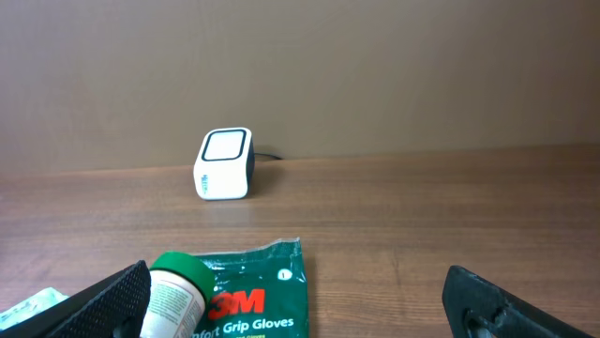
If the gripper must move away from the green ribbed plastic lid, should it shift left or right in this view?
=> Right.
From the wrist camera's view, which side of the green ribbed plastic lid faces toward the gripper: right or left?
=> Right.
